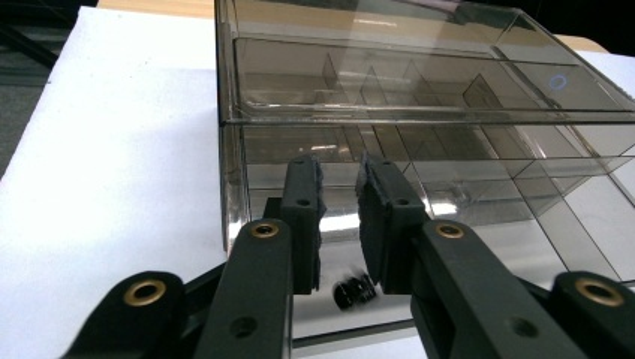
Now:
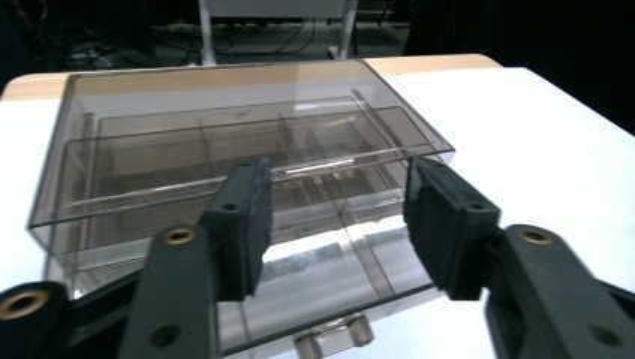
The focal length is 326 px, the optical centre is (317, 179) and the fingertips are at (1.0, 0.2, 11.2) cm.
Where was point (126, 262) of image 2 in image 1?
[275, 189]
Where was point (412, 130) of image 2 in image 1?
[592, 93]
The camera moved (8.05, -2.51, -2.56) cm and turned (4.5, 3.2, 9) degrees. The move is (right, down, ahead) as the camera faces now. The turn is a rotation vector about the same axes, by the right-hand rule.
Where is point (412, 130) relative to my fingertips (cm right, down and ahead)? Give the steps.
In image 1: (592, 93)
Lens distortion: small
Without the rotation = (592, 93) rotated by (-4.5, -3.2, -9) degrees = (543, 85)
Shift in x = 543 - 412 = 131 px
Pixels from centre = 543 - 317 = 226 px
Depth = (focal length * move right - pixels from centre * move ahead) / shift = (326 * 8.05 - 226 * (-2.56)) / 131 = (2624.3 - (-578.56)) / 131 = 3202.86 / 131 = 24.4 cm
Right of the camera = (x - centre x) * depth / focal length = (412 - 317) * 24.4 / 326 = 7.1 cm
Down from the camera = (y - centre y) * depth / focal length = (130 - 179) * 24.4 / 326 = -3.7 cm
From the fingertips = (right, down, depth) - fingertips = (7.1, -3.7, 24.4) - (1.0, 0.2, 11.2) = (6.1, -3.9, 13.2) cm
Would closing now pinch that exact spot? no
